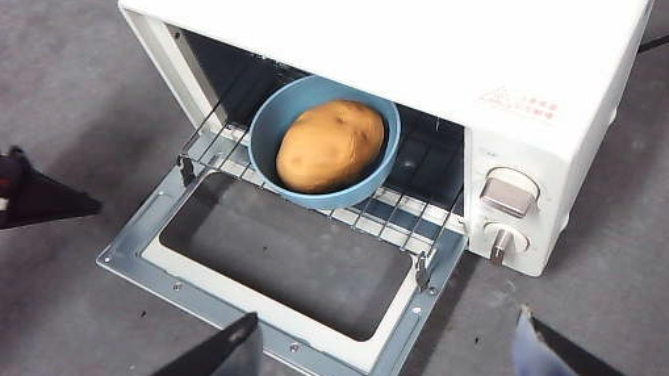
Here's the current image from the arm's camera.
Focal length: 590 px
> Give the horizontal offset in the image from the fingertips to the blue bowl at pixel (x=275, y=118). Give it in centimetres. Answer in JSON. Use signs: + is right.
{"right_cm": -8.9}
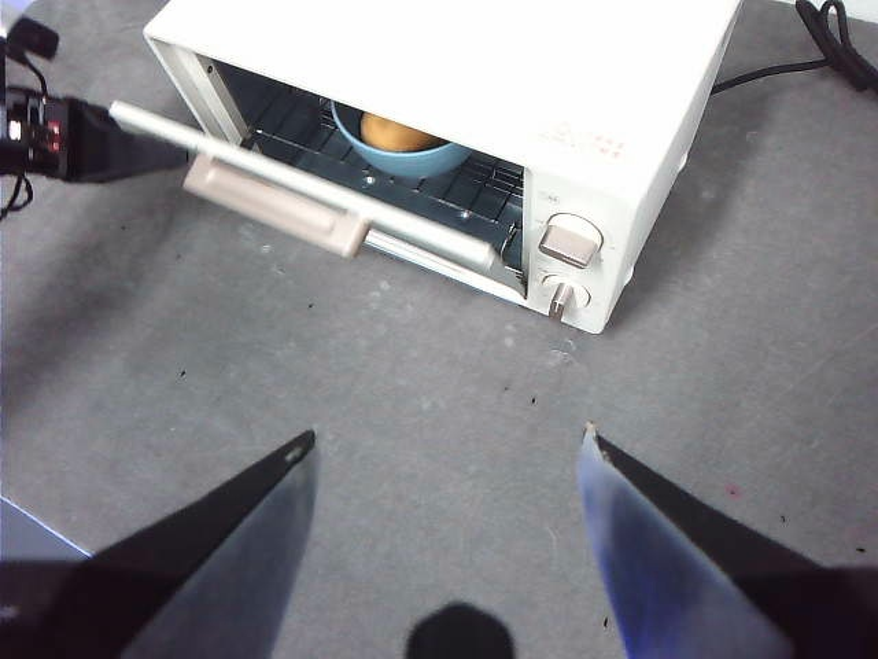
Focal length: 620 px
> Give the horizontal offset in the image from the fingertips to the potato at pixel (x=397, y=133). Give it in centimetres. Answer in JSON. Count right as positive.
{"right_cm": -3.3}
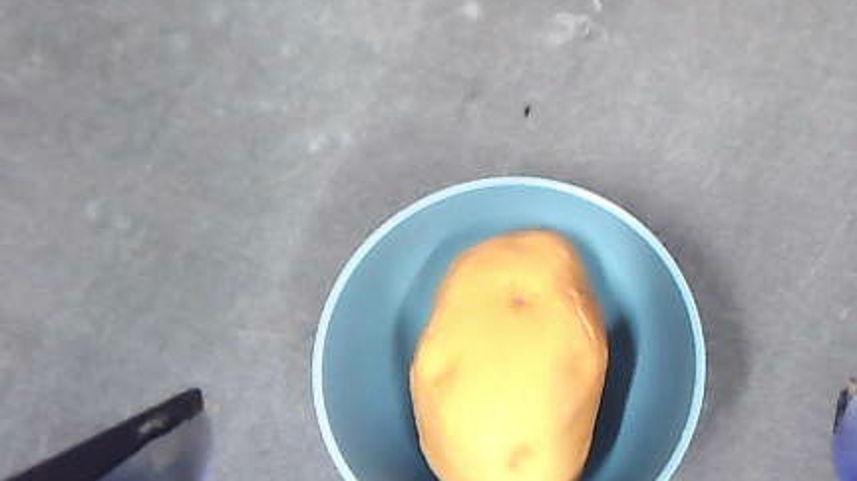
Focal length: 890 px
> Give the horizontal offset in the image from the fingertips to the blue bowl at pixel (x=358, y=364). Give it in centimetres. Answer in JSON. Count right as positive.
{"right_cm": -5.1}
